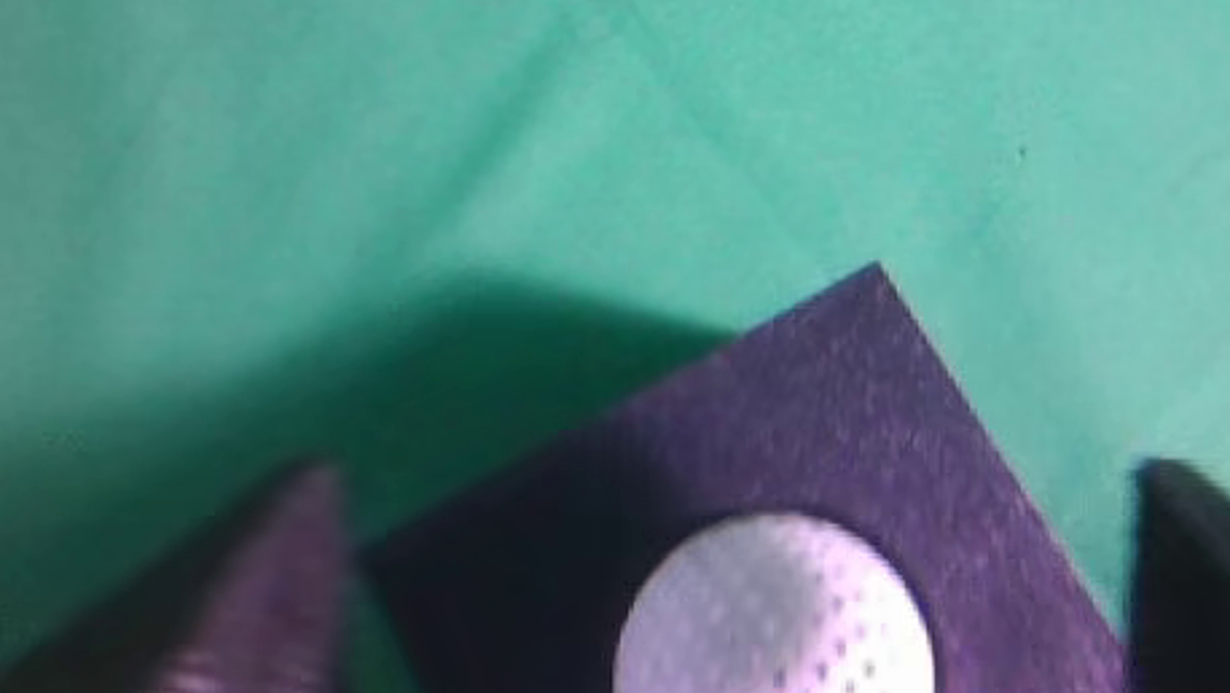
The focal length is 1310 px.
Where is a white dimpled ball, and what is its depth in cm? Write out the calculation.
Pixel: (774, 651)
Edges: (613, 684), (933, 684)
Size in pixels = 933 - 613 = 320 px
Actual size: about 3.9 cm
Depth = focal length * actual size / size in pixels = 1310 * 3.9 / 320 = 16.0 cm
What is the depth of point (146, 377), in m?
0.261
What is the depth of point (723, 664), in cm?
15.8
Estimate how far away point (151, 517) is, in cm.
25.3
